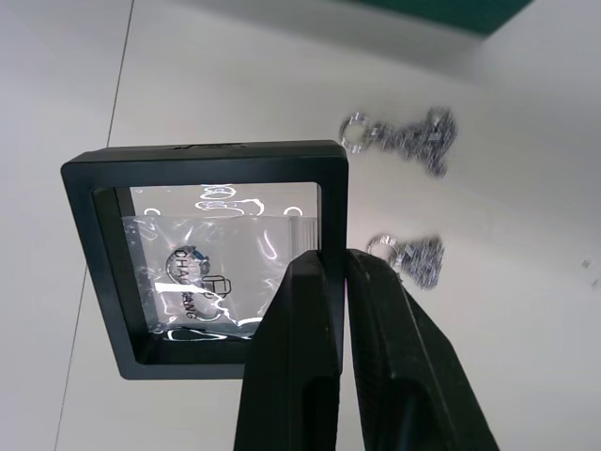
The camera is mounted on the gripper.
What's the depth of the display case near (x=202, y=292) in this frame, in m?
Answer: 0.122 metres
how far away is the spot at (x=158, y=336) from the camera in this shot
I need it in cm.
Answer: 12.7 centimetres
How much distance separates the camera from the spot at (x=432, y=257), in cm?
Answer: 23.7 centimetres
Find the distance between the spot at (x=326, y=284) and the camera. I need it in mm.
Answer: 80 millimetres
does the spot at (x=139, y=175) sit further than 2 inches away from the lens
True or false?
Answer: True
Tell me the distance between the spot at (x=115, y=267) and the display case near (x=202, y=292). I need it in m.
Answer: 0.028 metres
